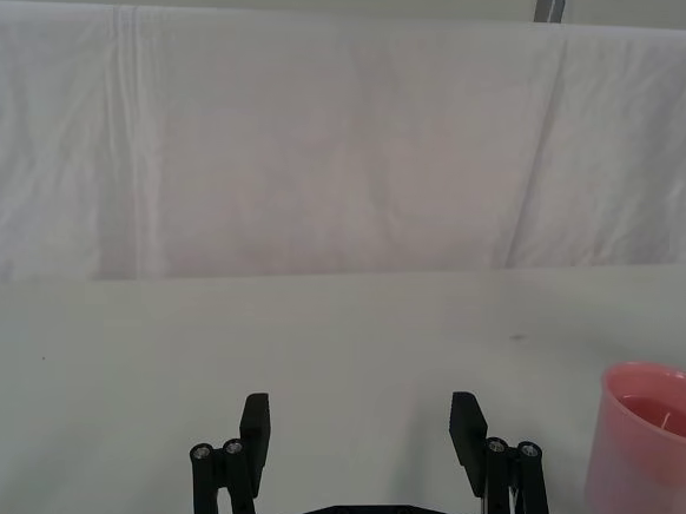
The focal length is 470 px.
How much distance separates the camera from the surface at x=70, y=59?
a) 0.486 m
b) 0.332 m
a) 0.486 m
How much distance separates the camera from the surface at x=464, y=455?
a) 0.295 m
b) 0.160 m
b) 0.160 m
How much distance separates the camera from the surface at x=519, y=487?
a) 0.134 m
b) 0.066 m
a) 0.134 m
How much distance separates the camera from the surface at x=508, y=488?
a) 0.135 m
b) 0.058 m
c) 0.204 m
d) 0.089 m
a) 0.135 m
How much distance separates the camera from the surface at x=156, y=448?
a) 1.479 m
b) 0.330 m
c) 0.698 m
b) 0.330 m
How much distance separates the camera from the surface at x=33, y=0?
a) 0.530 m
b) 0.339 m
a) 0.530 m
